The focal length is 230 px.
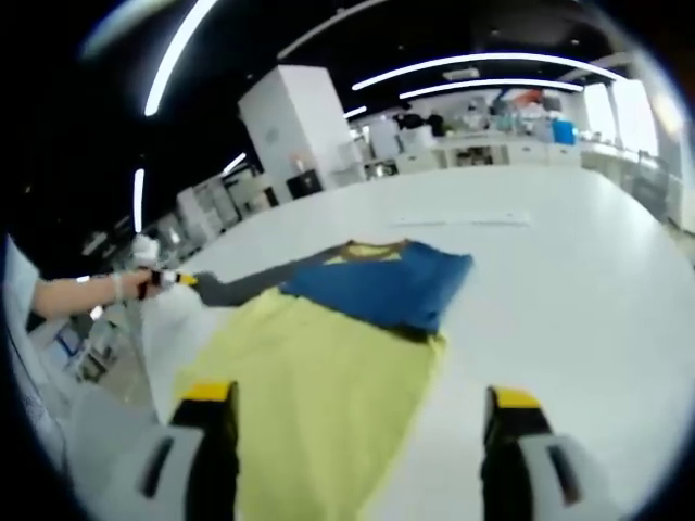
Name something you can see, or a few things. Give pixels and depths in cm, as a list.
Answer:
- thin pale strip (467,221): 39.9 cm
- blue panel (380,282): 31.3 cm

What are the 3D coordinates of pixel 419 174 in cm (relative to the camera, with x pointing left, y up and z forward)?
(-26.9, 45.7, 88.1)

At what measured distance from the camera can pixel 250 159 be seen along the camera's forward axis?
2850mm

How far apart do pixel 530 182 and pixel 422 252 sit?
489 mm

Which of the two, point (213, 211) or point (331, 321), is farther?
point (213, 211)

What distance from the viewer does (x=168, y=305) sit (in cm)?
64.8

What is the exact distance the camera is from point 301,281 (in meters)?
0.392

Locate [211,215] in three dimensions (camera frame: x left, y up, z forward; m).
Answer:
(3.733, 1.663, 4.802)

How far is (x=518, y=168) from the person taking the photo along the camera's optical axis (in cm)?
62.2

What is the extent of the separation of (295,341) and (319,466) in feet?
0.522

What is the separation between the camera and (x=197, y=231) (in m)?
4.549

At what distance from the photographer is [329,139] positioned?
2.607 metres

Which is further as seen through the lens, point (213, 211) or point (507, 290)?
point (213, 211)

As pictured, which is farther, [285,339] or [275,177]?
[275,177]

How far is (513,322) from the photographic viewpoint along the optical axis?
192mm

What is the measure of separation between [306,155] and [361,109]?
3854 mm

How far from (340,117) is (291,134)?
2.835 feet

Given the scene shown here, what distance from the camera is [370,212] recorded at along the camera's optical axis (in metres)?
0.625
